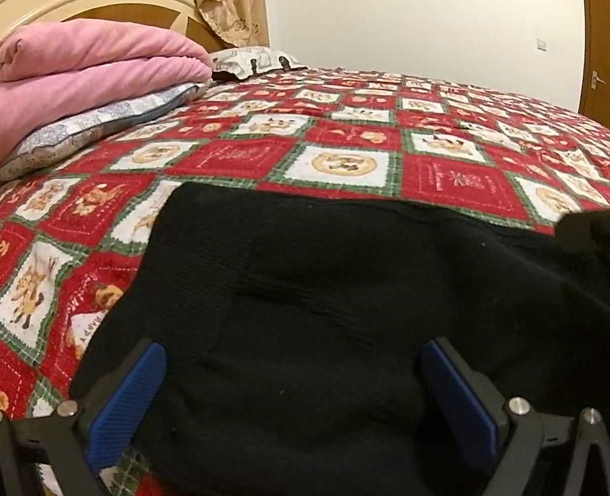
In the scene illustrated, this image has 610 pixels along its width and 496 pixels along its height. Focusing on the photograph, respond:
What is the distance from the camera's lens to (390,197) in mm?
196

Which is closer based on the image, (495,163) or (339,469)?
(339,469)

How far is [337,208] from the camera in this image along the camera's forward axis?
14.3 centimetres

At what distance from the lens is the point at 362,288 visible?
125 mm

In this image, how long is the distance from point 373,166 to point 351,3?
2242 millimetres

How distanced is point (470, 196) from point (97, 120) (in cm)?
49.0

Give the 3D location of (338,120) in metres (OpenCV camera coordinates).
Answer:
(0.043, -0.161, 0.365)

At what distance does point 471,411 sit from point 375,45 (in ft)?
7.774

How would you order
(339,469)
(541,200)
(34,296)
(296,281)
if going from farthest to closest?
(541,200) > (34,296) > (296,281) > (339,469)

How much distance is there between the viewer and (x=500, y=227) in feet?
0.465

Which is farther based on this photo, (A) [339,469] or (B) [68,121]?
(B) [68,121]

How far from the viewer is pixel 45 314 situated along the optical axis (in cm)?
13.6

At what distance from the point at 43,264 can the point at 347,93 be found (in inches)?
22.91

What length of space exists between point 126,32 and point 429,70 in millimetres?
2104

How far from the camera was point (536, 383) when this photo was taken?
0.283 feet

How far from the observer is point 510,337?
102 millimetres

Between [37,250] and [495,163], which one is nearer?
[37,250]

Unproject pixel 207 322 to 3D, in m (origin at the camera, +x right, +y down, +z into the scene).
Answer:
(-0.037, 0.028, 0.112)

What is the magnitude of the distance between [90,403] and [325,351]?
79 millimetres

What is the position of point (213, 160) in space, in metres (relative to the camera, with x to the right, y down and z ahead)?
(-0.081, -0.079, 0.260)

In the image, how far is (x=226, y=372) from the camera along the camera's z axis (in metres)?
0.097

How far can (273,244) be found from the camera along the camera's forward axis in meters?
0.130

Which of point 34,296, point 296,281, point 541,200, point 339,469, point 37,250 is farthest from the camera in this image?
point 541,200
